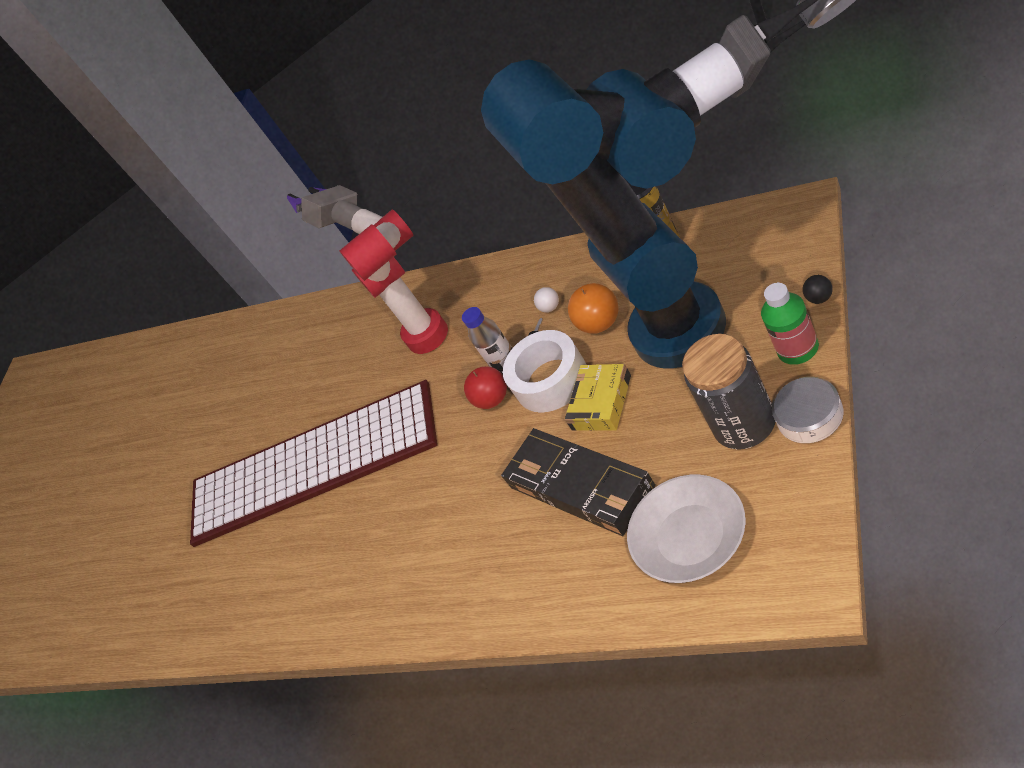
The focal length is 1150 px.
| real distance point (562, 697) to the keyboard @ (313, 463) | 76 cm |
| the can @ (807, 410) distance from lens | 145 cm |
| distance between point (844, 6) and the bottle @ (788, 325) | 40 cm |
| distance camera to point (562, 697) | 223 cm |
